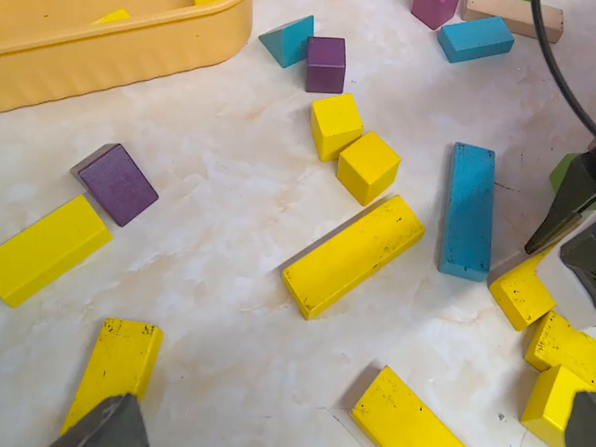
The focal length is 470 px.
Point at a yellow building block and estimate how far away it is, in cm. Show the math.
Position in the image: (371, 242)
Edges: (293, 298), (412, 212)
Size in the image = sqrt((412 - 293)^2 + (298 - 212)^2) = 147 px
Actual size: about 9.1 cm
Distance from the camera = focal length * actual size / size in the image = 470 * 9.1 / 147 = 29.1 cm
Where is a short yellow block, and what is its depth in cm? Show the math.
Position in the image: (118, 372)
Edges: (85, 371), (144, 394)
Size in the image = sqrt((144 - 85)^2 + (394 - 371)^2) = 63 px
Actual size: about 3.2 cm
Distance from the camera = focal length * actual size / size in the image = 470 * 3.2 / 63 = 23.9 cm
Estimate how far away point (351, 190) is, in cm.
32.4
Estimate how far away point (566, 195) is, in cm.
26.5
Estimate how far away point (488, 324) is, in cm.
29.0
